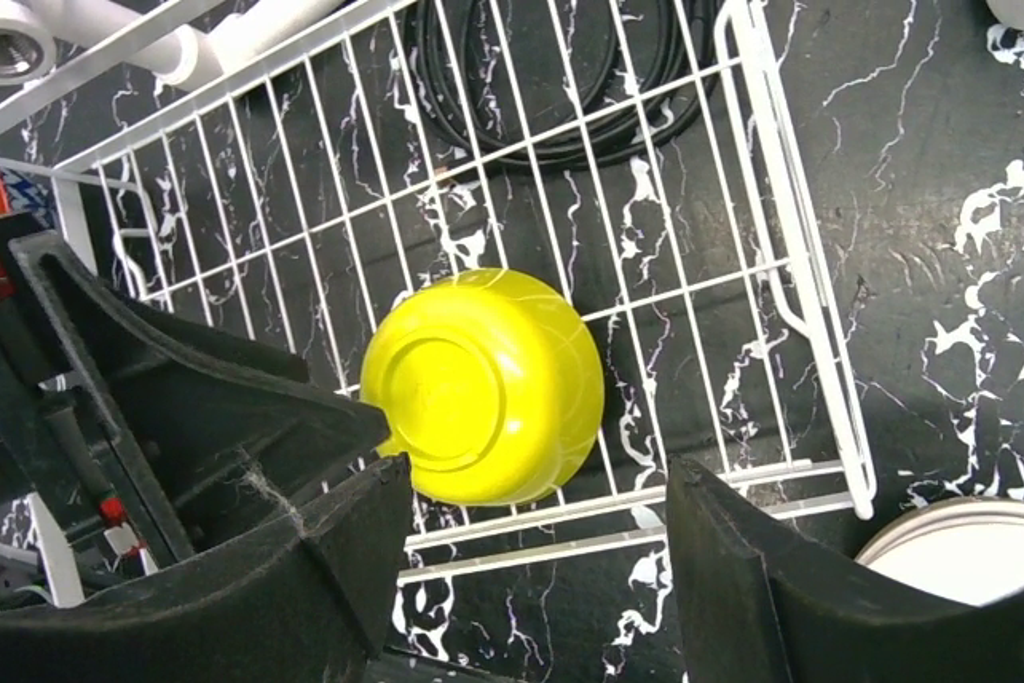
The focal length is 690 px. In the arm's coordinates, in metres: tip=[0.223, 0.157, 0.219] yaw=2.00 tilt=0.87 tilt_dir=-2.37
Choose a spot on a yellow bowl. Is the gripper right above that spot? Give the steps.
Yellow bowl: pixel (480, 367)
Going straight down, the gripper lands at: (703, 398)
Gap right in the image: about -0.072 m
Gap up in the image: about 0.018 m
Image right, in the arm's axes = (cos(yaw), sin(yaw)) = (cos(2.00), sin(2.00)) = (-0.416, 0.909)
Image up, in the arm's axes = (-sin(yaw), cos(yaw)) = (-0.909, -0.416)
Move = gap right * image right + gap up * image up = -0.072 * (-0.416, 0.909) + 0.018 * (-0.909, -0.416) = (0.014, -0.073) m
Target = tip + move = (0.223, 0.157) + (0.014, -0.073) = (0.237, 0.084) m
Distance to move = sqrt(0.014^2 + (-0.073)^2) = 0.074 m
Lined up (within 0.02 m)? 0.074 >= 0.02, so no
